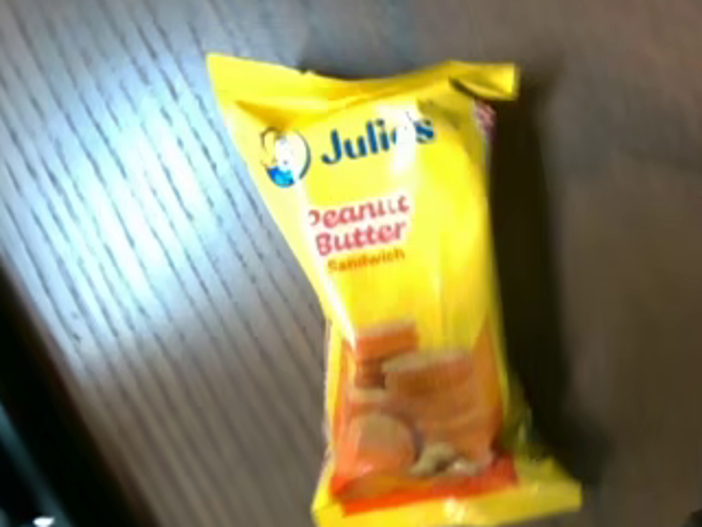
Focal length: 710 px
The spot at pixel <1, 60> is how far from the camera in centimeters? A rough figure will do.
~19 cm
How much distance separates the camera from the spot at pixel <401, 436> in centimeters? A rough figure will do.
~15 cm
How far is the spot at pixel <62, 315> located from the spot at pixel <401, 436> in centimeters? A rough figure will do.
~11 cm
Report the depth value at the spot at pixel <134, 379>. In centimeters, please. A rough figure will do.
~20 cm
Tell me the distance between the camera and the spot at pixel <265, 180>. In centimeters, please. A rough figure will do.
~16 cm
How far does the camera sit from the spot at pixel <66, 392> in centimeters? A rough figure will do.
~21 cm
